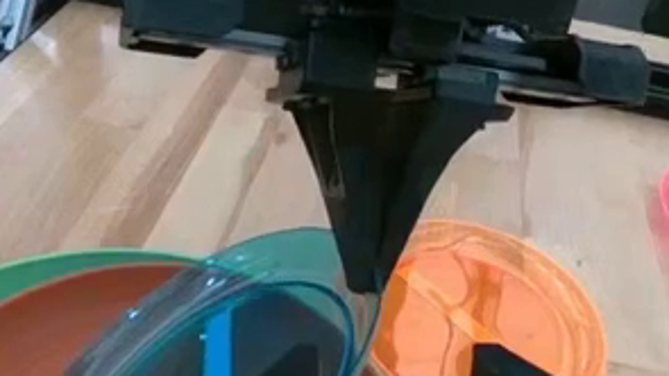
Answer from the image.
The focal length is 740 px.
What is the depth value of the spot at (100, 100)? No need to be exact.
roughly 56 centimeters

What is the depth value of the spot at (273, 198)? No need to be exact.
roughly 50 centimeters

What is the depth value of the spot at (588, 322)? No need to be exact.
roughly 44 centimeters

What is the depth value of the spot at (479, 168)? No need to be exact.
roughly 56 centimeters

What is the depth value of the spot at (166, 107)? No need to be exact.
roughly 57 centimeters

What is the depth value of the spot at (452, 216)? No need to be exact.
roughly 51 centimeters

